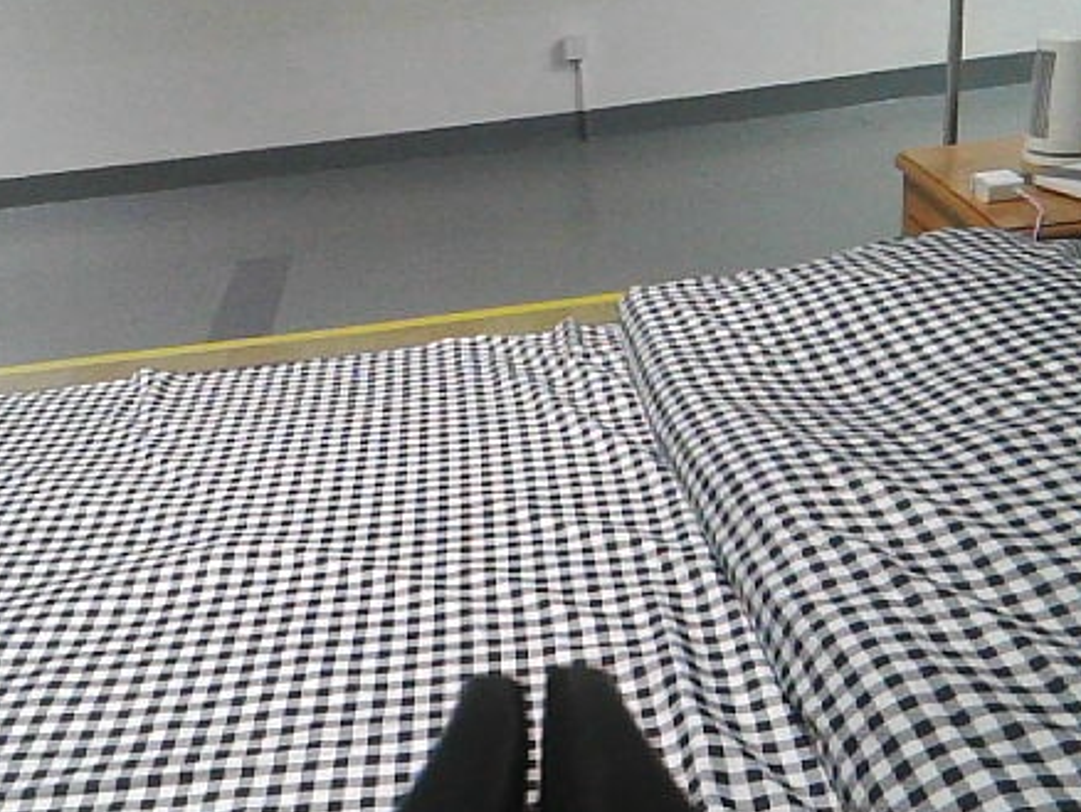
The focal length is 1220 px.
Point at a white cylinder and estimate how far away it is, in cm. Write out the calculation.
Pixel: (1074, 60)
Opposite edges: (1069, 33), (1069, 156)
Span in the image = 156 - 33 = 123 px
Physical span ≈ 17.9 cm
Distance from the camera = focal length · physical span / span in the image = 1220 · 17.9 / 123 = 177.5 cm
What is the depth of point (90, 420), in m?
1.403
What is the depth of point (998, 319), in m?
1.149
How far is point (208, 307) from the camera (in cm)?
342.0
